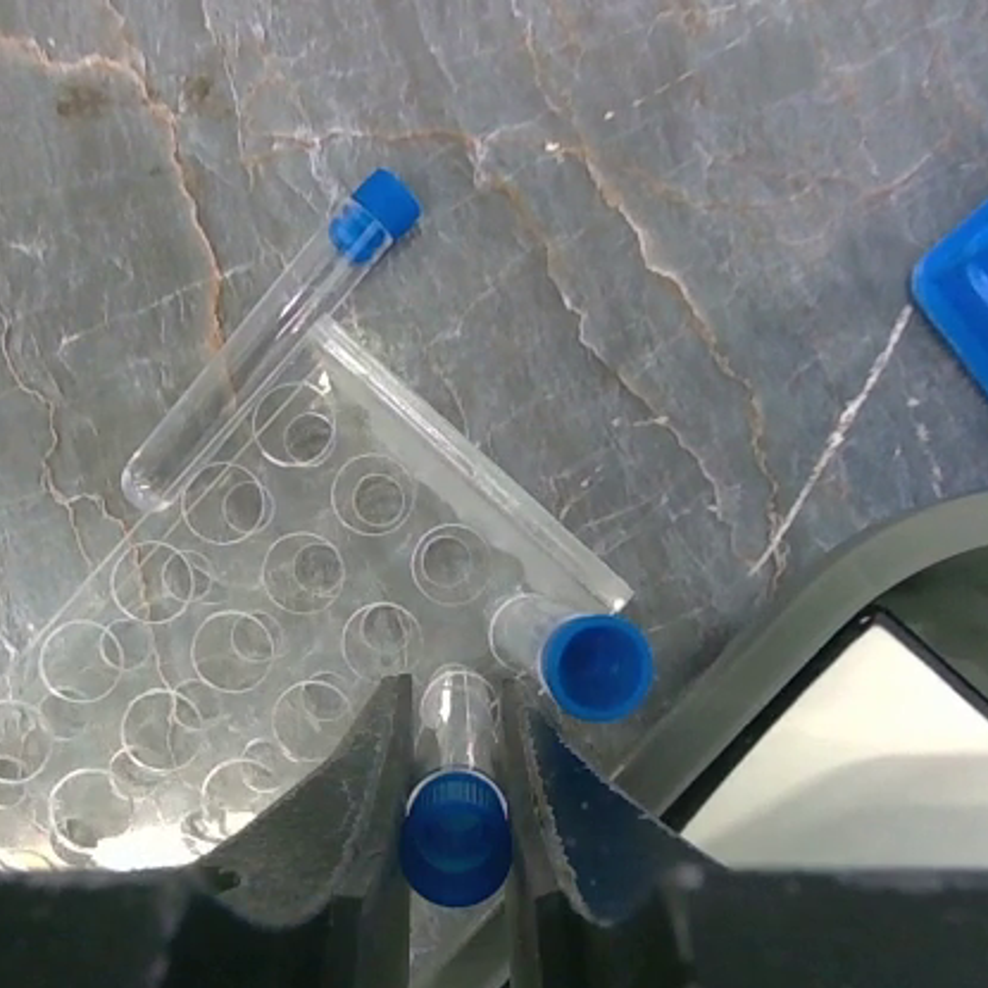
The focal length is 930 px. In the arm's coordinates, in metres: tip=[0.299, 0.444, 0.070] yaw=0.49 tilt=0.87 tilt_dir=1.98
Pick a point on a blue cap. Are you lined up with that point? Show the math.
Blue cap: at (458, 846)
Where the gripper would land, going straight down: (441, 676)
Error right in the picture ≈ -0.004 m
Error up in the picture ≈ -0.012 m
Picture right, in the arm's axes = (cos(yaw), sin(yaw)) = (cos(0.49), sin(0.49)) = (0.882, 0.471)
Picture up, in the arm's axes = (-sin(yaw), cos(yaw)) = (-0.471, 0.882)
Move = error right × picture right + error up × picture up = -0.004 × (0.882, 0.471) + (-0.012) × (-0.471, 0.882) = (0.002, -0.012) m
Target = tip + move = (0.299, 0.444) + (0.002, -0.012) = (0.301, 0.432) m
Length of the move = √(0.002² + (-0.012)²) = 0.012 m
Lined up (within 0.02 m)? 0.012 < 0.02, so yes
